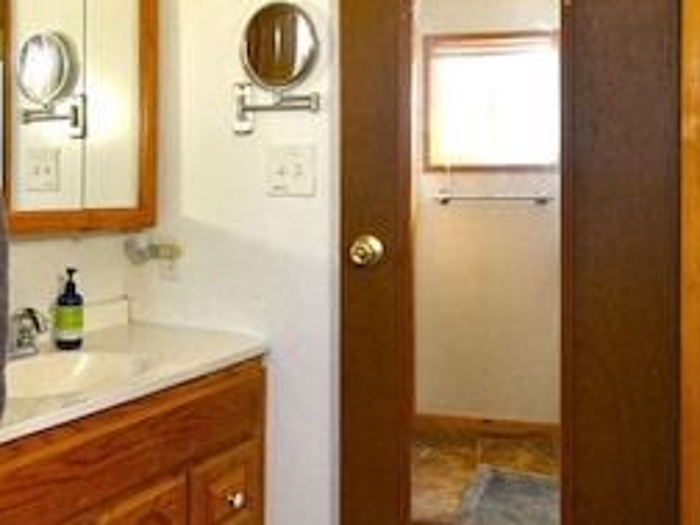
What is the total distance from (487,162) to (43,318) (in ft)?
3.92

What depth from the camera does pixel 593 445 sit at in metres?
1.68

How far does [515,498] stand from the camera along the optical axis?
1764mm

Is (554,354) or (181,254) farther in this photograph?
(181,254)

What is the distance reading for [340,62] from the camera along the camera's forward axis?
179cm

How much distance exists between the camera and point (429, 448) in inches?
72.2

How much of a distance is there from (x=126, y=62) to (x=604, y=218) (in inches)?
51.3

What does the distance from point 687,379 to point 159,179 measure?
1417 millimetres

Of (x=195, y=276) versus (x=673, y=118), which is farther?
(x=195, y=276)

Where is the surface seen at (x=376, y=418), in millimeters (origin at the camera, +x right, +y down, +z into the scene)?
(48, 367, 1844)

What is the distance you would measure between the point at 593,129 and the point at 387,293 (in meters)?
0.59

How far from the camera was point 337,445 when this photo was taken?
195cm

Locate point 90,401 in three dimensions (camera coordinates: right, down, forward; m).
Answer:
(-0.51, 0.26, 1.38)

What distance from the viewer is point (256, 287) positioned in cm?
200

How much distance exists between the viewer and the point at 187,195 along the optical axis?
2066 millimetres

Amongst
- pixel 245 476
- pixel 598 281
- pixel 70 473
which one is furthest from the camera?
pixel 245 476

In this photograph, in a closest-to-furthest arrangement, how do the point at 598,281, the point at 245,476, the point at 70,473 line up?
the point at 70,473 → the point at 598,281 → the point at 245,476

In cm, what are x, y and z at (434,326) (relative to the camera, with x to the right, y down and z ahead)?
(19, 14, 180)

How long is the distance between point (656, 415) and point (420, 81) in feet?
2.88

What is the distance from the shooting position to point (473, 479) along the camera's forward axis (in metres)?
1.81

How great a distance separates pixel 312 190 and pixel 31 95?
76cm

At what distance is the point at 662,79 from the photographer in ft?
5.06

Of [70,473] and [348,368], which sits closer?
[70,473]
